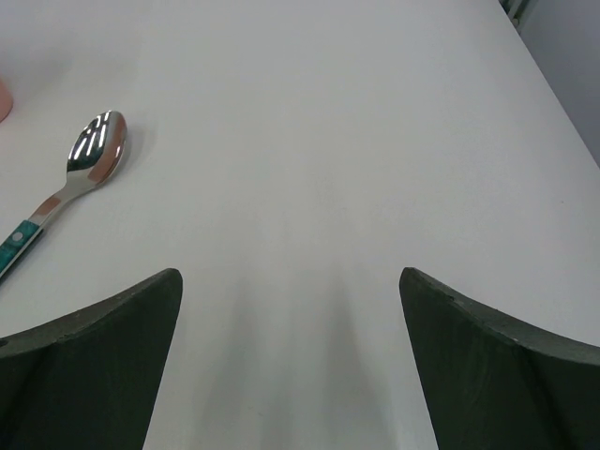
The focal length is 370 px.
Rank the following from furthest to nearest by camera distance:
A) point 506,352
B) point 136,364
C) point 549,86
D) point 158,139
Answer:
1. point 549,86
2. point 158,139
3. point 136,364
4. point 506,352

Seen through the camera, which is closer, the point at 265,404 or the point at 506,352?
the point at 506,352

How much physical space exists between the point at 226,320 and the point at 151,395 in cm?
9.8

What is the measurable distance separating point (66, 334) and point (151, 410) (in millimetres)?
52

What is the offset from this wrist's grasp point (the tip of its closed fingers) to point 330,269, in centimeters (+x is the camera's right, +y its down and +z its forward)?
(2.3, 0.6, 8.7)

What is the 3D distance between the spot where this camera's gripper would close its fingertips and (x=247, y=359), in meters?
0.082

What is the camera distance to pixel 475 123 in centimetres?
31.4

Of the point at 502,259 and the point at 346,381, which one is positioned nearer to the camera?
the point at 346,381

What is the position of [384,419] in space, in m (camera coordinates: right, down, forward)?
(0.044, 0.100, 0.191)

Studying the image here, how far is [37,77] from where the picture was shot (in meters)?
0.330

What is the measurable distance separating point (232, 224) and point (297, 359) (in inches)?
3.92

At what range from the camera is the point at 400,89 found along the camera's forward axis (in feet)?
1.099

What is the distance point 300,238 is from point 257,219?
0.033 metres

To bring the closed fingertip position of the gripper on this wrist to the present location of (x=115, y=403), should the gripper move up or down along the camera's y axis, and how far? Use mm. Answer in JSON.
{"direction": "down", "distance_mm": 26}

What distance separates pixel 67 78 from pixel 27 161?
0.332 ft

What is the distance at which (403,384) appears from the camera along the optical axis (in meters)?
0.200

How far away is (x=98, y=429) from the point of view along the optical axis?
8.8cm

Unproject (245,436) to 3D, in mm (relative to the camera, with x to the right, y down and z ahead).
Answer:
(-28, 106, 185)

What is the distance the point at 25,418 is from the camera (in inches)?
2.53

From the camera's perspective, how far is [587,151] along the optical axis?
30.2cm

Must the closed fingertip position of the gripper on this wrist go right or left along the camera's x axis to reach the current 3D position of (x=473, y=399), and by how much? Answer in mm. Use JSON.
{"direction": "right", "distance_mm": 47}

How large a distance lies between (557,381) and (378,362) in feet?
0.499

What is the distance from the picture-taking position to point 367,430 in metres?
0.188

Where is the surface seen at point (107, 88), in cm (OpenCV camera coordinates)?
(-17.2, -12.5, 32.5)

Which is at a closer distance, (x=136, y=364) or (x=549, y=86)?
(x=136, y=364)

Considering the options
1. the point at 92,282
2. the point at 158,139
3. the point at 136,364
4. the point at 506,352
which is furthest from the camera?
the point at 158,139

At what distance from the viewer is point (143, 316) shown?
113mm
